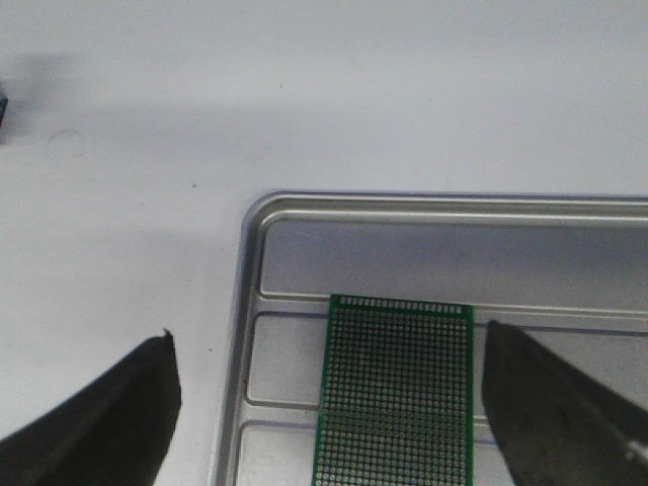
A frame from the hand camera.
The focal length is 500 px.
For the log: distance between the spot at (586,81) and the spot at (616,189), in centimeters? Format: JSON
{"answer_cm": 5.9}
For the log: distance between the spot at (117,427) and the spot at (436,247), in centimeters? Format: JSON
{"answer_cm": 16.4}
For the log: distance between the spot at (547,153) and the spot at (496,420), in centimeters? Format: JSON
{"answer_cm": 16.4}
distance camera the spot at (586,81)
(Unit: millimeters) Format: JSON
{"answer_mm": 248}
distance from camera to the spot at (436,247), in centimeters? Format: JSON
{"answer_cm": 22.3}
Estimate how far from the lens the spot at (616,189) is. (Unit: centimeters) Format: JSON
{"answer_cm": 22.6}
